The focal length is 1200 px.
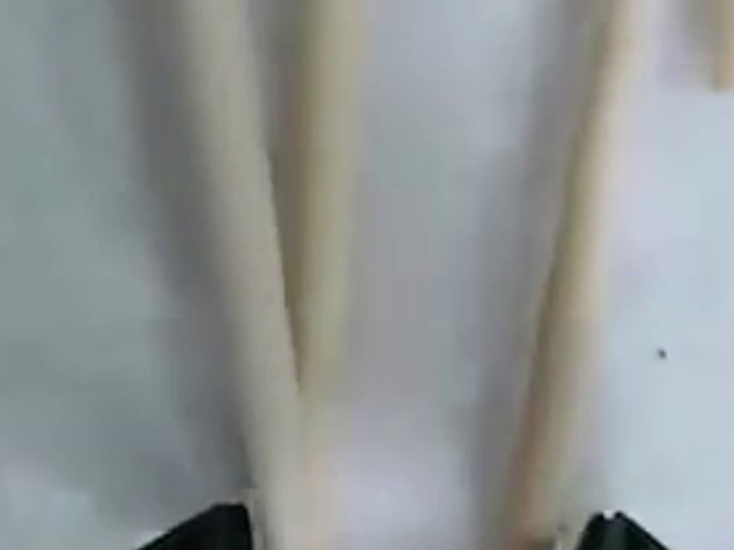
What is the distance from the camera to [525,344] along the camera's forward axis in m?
0.120

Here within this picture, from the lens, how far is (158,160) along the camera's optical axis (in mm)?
113

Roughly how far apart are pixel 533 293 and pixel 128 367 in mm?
41

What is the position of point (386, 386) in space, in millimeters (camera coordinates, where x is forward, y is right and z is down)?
(122, 2, 11)

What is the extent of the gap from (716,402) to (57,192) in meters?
0.069

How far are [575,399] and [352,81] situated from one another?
39 millimetres

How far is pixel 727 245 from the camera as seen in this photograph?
11.6 centimetres

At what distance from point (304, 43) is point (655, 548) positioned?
58mm

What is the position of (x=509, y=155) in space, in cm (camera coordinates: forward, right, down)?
(11.2, 1.3, -1.1)

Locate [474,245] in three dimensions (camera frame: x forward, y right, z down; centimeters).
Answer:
(11.6, 1.0, -0.3)

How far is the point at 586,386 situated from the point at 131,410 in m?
0.047

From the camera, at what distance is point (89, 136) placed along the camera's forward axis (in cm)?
11.2

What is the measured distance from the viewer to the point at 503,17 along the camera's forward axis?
0.107m

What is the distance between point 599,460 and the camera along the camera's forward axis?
12.5cm

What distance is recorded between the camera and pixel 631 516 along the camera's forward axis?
0.128 metres

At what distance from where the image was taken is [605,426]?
12.4 centimetres

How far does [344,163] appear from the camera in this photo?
0.112 metres
